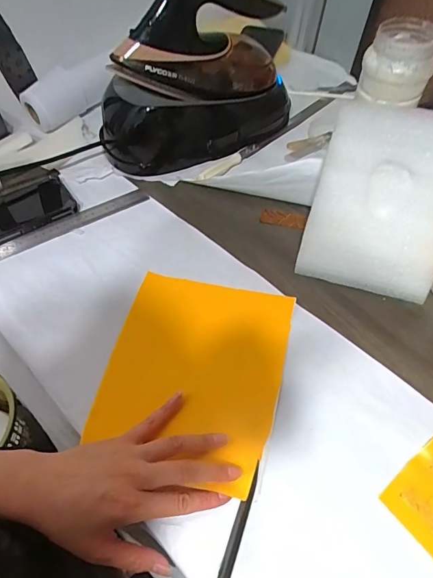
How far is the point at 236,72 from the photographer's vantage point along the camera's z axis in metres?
0.596

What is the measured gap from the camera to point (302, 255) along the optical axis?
0.455m

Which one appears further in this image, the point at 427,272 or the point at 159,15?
the point at 159,15

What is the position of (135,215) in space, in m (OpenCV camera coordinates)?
(-0.112, -0.101, 0.538)

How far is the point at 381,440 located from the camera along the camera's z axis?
1.146 feet

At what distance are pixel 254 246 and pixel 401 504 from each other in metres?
0.327

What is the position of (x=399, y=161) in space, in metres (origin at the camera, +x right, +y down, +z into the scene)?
(0.189, -0.130, 0.413)

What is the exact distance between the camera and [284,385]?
38.2 cm

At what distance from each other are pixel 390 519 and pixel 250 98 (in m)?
0.550

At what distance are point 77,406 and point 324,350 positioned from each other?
0.258m

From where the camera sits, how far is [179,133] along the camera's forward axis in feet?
1.960

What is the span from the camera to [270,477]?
33.3 centimetres

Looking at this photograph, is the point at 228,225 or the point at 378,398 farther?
the point at 228,225

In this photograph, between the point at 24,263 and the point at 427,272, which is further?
the point at 24,263

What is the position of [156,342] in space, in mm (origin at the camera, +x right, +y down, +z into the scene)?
(-65, 58, 410)

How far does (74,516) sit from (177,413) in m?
0.122

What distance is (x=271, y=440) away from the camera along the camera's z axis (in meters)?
0.352

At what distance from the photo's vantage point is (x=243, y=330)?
0.416 metres

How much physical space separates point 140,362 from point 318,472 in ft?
0.661

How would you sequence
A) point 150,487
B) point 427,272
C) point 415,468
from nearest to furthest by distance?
1. point 150,487
2. point 415,468
3. point 427,272

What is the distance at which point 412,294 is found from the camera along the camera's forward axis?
0.442m

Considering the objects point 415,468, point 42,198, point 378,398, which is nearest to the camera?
point 415,468

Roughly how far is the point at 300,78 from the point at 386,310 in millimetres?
553
